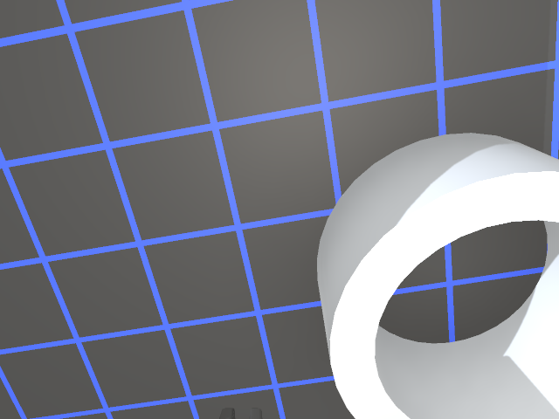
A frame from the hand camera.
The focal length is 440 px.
**Question:** Ranking the spot at pixel (78, 169) and the spot at pixel (332, 409) by distance from the camera, which comes out farther? Reply in plain English.
**Answer:** The spot at pixel (332, 409) is farther.

**Question:** Estimate the distance between the camera and the spot at pixel (167, 131). I need it in inches. Reply in plain English.
**Answer:** Maybe 6.0 inches.

**Question:** Depth order question: does the spot at pixel (554, 412) come after the spot at pixel (50, 285) going away from the camera? (Y/N)
**Answer:** N

**Question:** What is the distance between the camera and the spot at pixel (99, 46) in inches? Reply in plain English.
**Answer:** Approximately 5.6 inches.

**Question:** Estimate depth: the spot at pixel (555, 152). I need it in inches. Reply in plain English.
**Answer:** I'd say 6.1 inches.

